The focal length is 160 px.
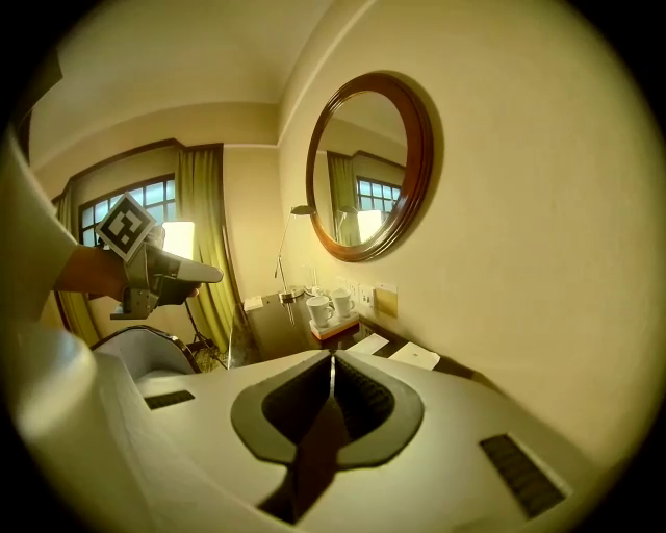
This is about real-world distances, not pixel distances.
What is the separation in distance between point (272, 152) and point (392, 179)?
166.1cm

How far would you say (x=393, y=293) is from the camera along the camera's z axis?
20.30 inches

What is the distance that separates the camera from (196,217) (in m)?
1.189

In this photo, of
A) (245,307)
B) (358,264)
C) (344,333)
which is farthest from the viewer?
(245,307)

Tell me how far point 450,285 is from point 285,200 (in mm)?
1516

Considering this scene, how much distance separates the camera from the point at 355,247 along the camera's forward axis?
24.34 inches

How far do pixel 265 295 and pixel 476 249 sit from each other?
67.27 inches

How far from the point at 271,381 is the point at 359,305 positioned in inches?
25.72

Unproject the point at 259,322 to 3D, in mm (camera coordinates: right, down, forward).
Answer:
(-371, 259, 698)

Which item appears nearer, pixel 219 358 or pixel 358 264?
pixel 358 264

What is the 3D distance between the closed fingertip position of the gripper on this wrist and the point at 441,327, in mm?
416

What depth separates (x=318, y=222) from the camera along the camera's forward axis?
34.22 inches

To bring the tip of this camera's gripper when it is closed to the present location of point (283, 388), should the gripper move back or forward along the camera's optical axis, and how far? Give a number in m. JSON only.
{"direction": "back", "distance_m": 0.041}

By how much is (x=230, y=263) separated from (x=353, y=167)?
1.414 metres

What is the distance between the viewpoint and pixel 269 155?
4.620 feet

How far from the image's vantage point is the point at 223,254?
133.6cm

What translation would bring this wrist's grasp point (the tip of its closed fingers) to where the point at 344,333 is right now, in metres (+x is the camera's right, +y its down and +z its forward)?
(0.040, 0.190, 0.456)

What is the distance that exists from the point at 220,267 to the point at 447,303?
1.734 m

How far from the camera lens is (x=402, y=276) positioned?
47.4 cm

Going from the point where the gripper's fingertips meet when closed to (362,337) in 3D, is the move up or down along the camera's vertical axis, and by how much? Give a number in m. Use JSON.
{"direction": "down", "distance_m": 0.191}

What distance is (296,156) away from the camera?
1.056 m

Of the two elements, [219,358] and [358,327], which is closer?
[358,327]

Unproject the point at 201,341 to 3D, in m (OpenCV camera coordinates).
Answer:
(-1.247, 0.677, 1.111)

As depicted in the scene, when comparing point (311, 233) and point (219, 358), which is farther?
point (219, 358)

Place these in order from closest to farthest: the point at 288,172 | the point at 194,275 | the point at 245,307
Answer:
the point at 194,275 < the point at 245,307 < the point at 288,172

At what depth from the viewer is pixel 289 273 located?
169.6 centimetres

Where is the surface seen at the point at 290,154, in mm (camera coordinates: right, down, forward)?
(-387, -978, 1143)
